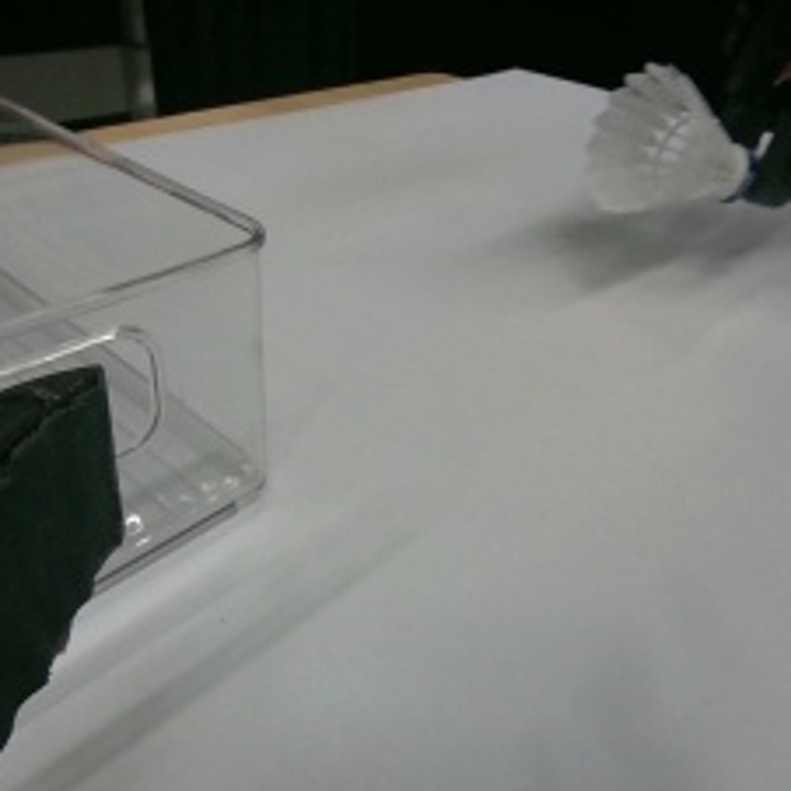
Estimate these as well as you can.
Would the white plastic shuttlecock at (663, 152) make it through a 9 cm-wide passage?
Yes
From the camera, how far is the white plastic shuttlecock at (663, 152) in cm? No need to be exact.
I'd say 33 cm.
